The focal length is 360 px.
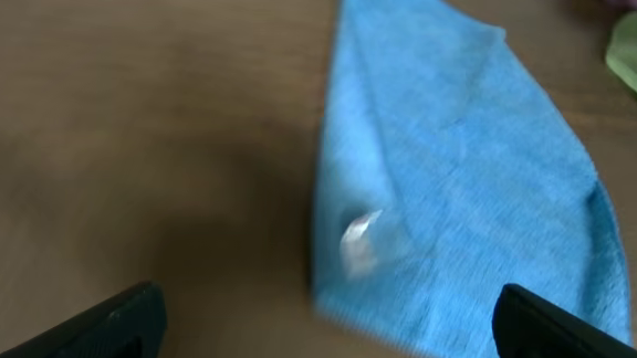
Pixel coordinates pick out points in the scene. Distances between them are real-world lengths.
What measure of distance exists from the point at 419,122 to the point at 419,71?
0.054 meters

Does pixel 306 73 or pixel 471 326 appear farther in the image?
pixel 306 73

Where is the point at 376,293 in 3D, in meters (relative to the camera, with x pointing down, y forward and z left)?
(0.069, 0.215, -0.035)

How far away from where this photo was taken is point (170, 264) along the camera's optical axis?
0.190 m

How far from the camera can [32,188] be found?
184mm

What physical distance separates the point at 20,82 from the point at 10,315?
4.94 inches

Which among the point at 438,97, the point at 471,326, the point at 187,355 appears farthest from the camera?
the point at 438,97

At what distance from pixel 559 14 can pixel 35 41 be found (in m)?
0.522

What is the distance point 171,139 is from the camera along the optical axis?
21.6cm

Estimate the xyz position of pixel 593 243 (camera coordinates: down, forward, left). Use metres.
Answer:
(0.051, 0.278, -0.218)

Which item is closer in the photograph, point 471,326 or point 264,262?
point 264,262

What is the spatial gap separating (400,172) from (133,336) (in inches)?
8.02

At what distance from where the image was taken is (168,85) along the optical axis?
0.229 meters

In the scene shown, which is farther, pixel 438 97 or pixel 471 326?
pixel 438 97

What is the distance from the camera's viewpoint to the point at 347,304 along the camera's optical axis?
0.209 metres

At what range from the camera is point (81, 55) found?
21.9cm

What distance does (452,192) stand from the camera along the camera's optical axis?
263 millimetres

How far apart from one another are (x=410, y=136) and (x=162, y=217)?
0.180 metres

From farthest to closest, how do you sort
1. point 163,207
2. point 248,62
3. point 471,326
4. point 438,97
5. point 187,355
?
point 438,97 → point 248,62 → point 471,326 → point 163,207 → point 187,355

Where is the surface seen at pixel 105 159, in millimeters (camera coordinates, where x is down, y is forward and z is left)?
(-11, 200, 118)

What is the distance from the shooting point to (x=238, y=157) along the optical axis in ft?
0.738

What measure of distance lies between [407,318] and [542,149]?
0.190 metres

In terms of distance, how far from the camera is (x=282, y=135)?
0.241 m
